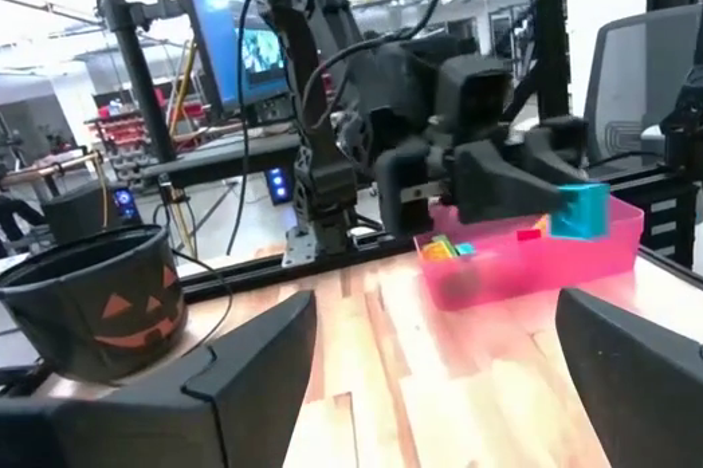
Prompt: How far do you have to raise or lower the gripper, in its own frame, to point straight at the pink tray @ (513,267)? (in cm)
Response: down 14

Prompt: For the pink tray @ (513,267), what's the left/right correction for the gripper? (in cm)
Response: right 11

